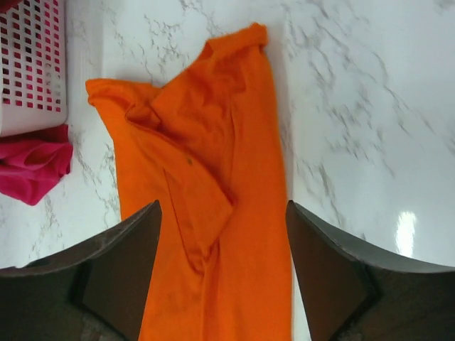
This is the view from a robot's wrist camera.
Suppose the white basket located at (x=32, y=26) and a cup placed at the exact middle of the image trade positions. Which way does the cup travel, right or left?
left
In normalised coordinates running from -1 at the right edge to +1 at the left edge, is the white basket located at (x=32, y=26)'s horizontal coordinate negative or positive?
positive
